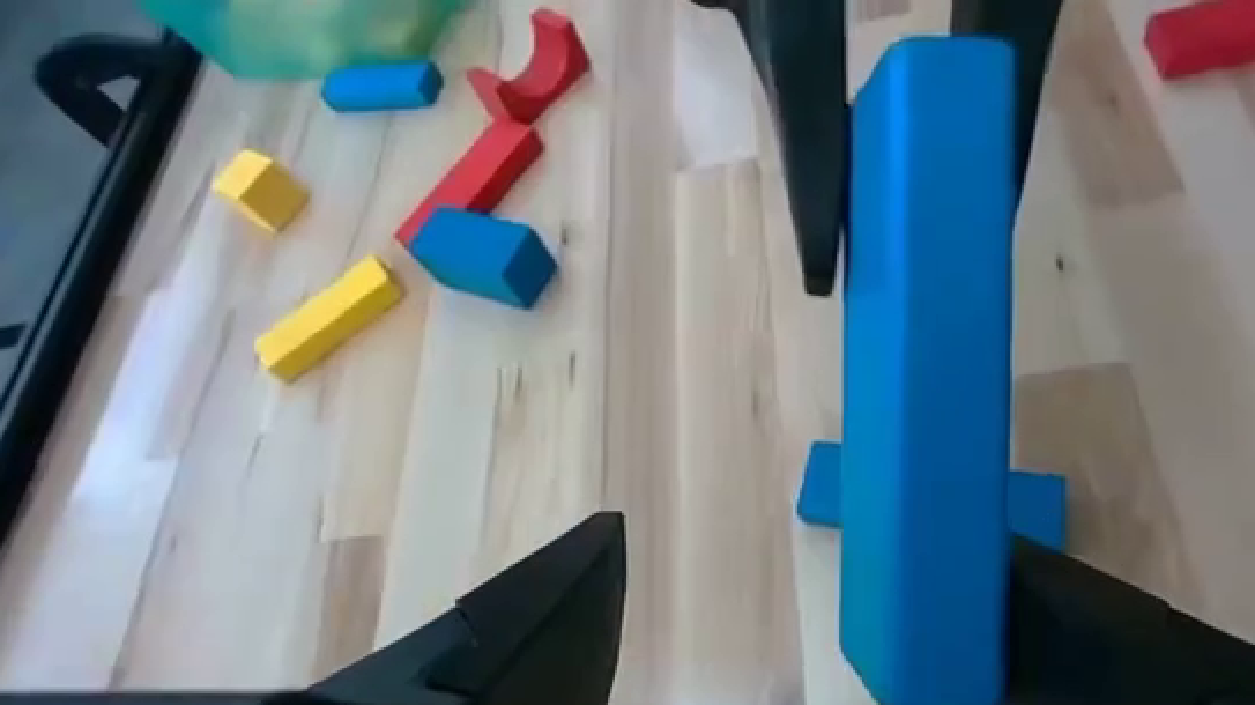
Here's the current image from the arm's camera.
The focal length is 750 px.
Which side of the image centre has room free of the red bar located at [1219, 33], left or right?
left
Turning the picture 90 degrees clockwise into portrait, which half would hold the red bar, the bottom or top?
bottom
